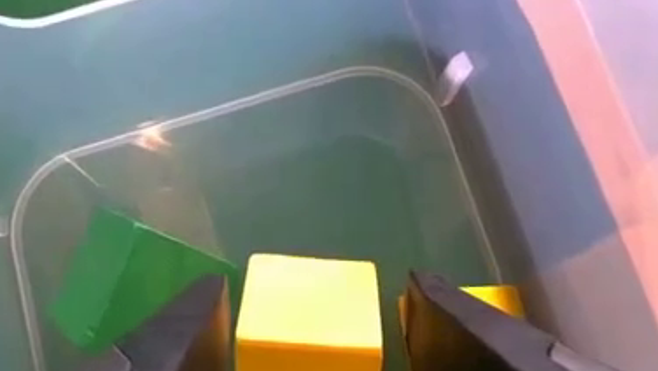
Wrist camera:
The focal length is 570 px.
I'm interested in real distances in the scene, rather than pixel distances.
pixel (132, 149) → pixel (158, 291) length: 3.5cm
pixel (147, 104) → pixel (72, 203) length: 3.0cm
pixel (200, 324) → pixel (301, 343) length: 1.7cm
range to pixel (200, 324): 8.0cm
lens-to-pixel (147, 104) distance: 13.5cm
